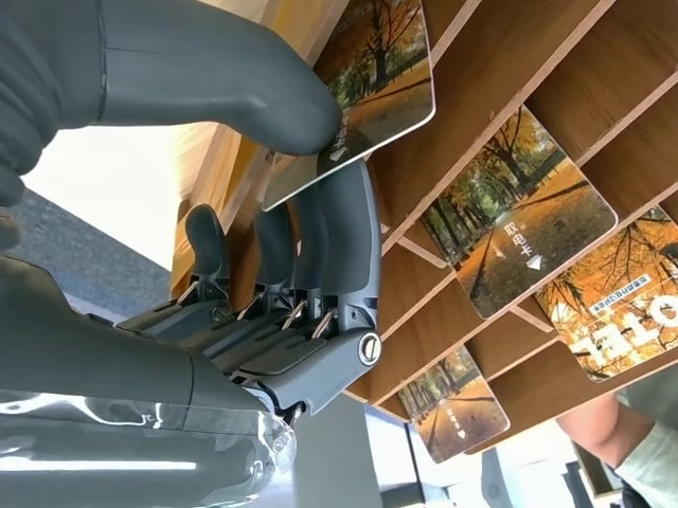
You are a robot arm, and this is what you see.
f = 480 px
the rack @ [635, 95]/the spot at [587, 334] farther from lens: The spot at [587, 334].
the spot at [661, 126]/the spot at [431, 379] farther from lens: The spot at [431, 379].
the spot at [608, 64]/the spot at [486, 361] farther from lens: The spot at [486, 361].
distance from camera to the spot at [630, 97]: 12 cm.
sensor-to-spot at [646, 176] distance: 13 cm.
estimated 3D distance, the spot at [587, 334] to the rack @ [635, 95]: 9 cm.
3D dist the spot at [630, 97] to the spot at [661, 126]: 2 cm.
